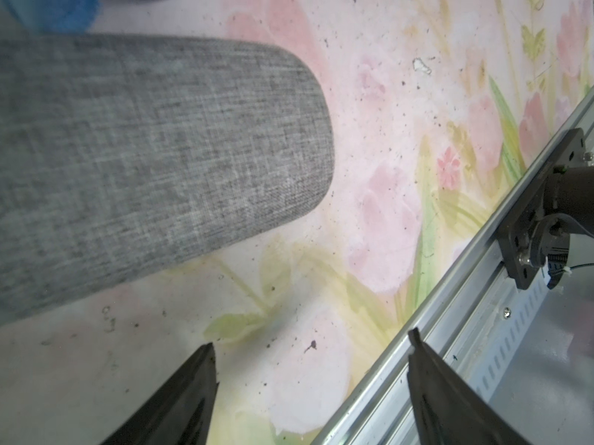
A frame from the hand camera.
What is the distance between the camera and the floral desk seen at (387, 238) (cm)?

15.6 cm

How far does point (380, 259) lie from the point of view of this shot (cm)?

15.5 cm

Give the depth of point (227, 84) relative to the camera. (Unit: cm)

7.5 cm

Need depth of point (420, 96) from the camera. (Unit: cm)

16.1 cm

